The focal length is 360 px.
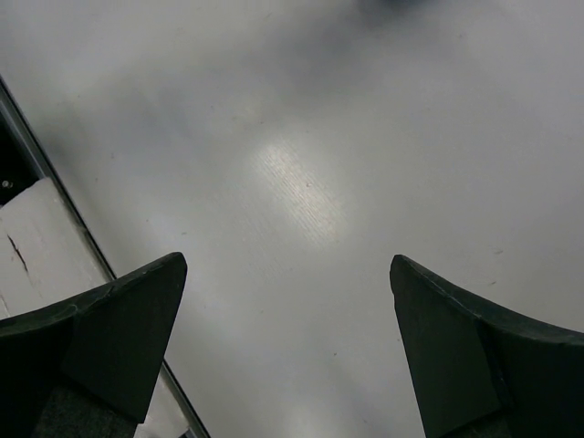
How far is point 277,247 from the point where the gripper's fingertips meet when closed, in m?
0.301

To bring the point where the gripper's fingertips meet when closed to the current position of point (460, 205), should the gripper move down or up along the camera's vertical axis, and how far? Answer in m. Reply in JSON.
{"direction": "up", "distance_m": 0.032}

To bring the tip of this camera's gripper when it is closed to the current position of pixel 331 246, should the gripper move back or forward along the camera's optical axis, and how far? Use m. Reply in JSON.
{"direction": "forward", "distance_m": 0.288}

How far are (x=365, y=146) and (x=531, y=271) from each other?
0.238m

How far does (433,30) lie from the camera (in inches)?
18.25

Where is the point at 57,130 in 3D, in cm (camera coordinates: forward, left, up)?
(53.4, 36.7, 12.9)

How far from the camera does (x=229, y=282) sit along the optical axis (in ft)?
1.480

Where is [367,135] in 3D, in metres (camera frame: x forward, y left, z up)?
(0.454, -0.085, 0.103)

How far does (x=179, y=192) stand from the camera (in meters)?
0.484

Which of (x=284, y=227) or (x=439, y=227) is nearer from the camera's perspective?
(x=439, y=227)

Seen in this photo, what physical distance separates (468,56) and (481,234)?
0.745 feet

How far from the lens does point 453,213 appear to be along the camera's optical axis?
1.381 ft

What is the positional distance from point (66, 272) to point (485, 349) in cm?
55.2

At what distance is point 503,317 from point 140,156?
0.513 m

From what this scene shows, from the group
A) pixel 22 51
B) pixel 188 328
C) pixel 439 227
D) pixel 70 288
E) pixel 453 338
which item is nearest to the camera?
pixel 453 338

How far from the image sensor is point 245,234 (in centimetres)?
45.8

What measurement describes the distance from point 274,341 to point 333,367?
76 millimetres

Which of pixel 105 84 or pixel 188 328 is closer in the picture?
pixel 188 328

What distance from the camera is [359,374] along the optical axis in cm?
40.7

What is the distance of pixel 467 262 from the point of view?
1.342ft

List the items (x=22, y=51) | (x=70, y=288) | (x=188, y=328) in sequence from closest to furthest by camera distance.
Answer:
(x=188, y=328), (x=70, y=288), (x=22, y=51)

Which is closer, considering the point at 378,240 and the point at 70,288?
the point at 378,240

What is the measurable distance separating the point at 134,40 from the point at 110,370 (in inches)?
22.77

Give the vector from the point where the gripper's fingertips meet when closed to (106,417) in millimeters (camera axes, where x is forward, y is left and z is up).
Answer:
(-58, 44, -33)

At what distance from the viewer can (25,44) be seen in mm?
573

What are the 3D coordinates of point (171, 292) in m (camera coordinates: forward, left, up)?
(0.135, 0.049, -0.029)

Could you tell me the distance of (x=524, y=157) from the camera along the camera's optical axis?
41.9cm
